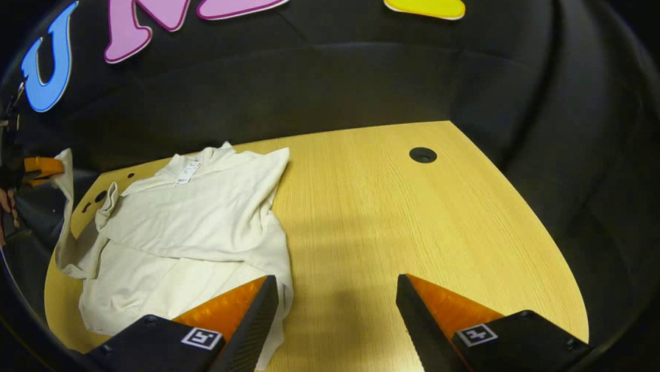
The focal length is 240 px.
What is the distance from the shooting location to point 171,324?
0.067 meters

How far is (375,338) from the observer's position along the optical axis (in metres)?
0.204

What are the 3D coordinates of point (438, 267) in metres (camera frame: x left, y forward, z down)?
(-0.139, 0.265, 0.120)

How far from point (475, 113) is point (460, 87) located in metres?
0.100

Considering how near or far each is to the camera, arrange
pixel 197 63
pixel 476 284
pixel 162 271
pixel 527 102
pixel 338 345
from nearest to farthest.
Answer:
pixel 338 345 → pixel 476 284 → pixel 162 271 → pixel 197 63 → pixel 527 102

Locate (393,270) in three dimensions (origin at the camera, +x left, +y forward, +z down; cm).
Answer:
(-7.8, 27.0, 12.0)

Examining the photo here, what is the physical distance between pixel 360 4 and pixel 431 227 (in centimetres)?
42.5

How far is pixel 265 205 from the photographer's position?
35.8 centimetres

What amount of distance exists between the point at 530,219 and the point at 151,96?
77.1 cm

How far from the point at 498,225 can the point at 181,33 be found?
2.090 feet

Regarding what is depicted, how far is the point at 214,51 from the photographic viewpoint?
0.314 m

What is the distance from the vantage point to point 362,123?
1.755 ft

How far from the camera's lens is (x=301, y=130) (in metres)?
0.529

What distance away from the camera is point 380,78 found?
427mm

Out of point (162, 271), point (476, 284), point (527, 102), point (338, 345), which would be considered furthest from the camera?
point (527, 102)

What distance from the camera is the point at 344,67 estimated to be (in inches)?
15.57

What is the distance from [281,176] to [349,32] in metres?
0.328

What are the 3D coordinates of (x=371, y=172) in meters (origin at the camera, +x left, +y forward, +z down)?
(-0.077, 0.426, -0.029)

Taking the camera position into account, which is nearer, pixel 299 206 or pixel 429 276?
pixel 429 276

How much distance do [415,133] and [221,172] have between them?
1.437 feet

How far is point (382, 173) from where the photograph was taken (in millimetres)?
419

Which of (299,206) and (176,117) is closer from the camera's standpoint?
(299,206)

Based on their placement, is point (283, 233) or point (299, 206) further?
point (299, 206)
